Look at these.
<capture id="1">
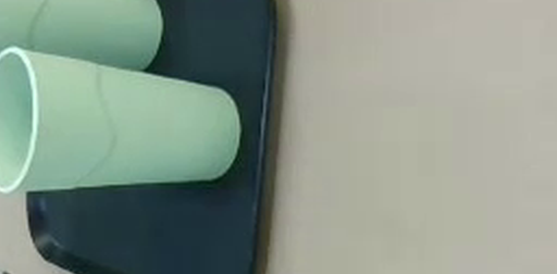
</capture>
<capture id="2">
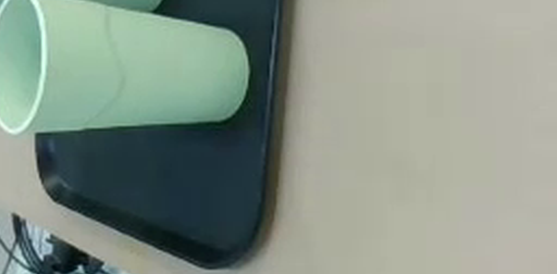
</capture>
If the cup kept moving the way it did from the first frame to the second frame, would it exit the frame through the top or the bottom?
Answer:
The top.
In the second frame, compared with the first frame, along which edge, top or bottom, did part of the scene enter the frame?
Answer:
Bottom.
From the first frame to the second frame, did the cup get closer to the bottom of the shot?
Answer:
No.
